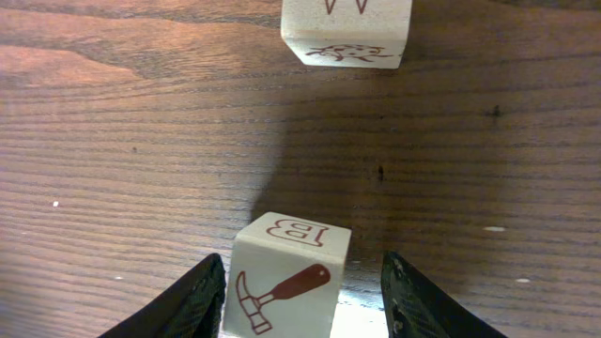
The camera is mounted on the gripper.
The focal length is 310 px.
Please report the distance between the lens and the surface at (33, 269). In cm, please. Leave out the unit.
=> 14.2
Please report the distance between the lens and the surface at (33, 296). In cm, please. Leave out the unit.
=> 14.4
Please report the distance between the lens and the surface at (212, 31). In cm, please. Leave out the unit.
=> 11.2
